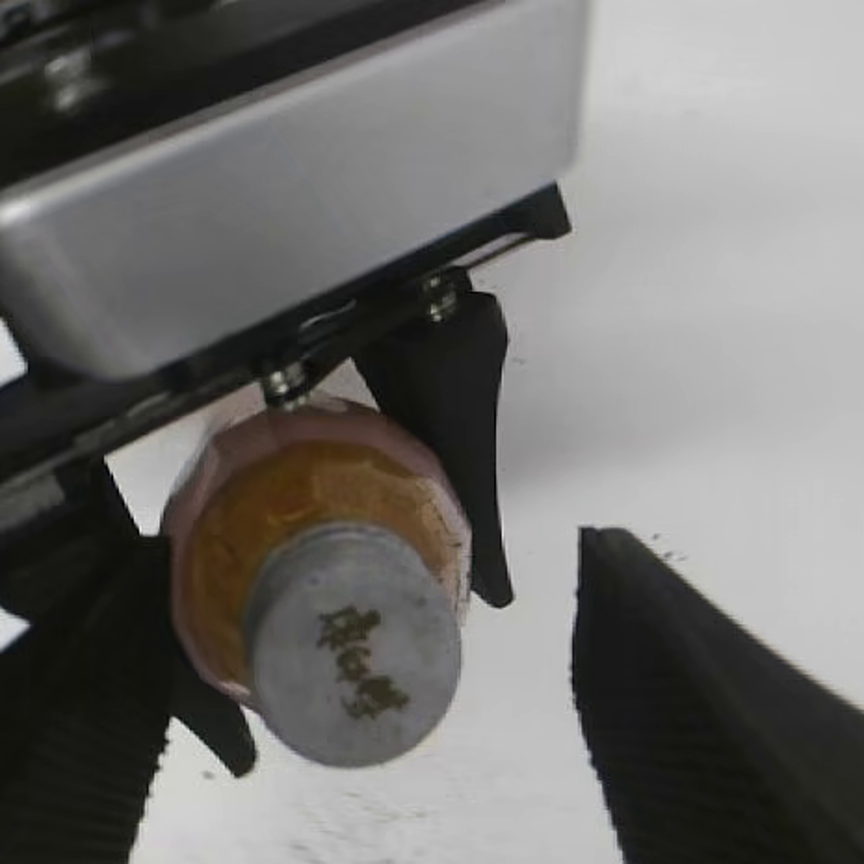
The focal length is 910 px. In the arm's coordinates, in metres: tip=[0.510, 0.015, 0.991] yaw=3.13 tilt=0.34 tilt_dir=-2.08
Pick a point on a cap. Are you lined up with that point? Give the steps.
Cap: at (353, 643)
Where the gripper would land: (382, 603)
Gap right in the image ≈ -0.005 m
Gap up in the image ≈ -0.003 m
Image right, in the arm's axes = (cos(yaw), sin(yaw)) = (cos(3.13), sin(3.13)) = (-1.000, 0.012)
Image up, in the arm's axes = (-sin(yaw), cos(yaw)) = (-0.012, -1.000)
Move = gap right · image right + gap up · image up = -0.005 · (-1.000, 0.012) + (-0.003) · (-0.012, -1.000) = (0.005, 0.003) m
Target = tip + move = (0.510, 0.015) + (0.005, 0.003) = (0.515, 0.018) m
Distance to move = √(0.005² + 0.003²) = 0.006 m
Lined up (within 0.02 m)? 0.006 < 0.02, so yes
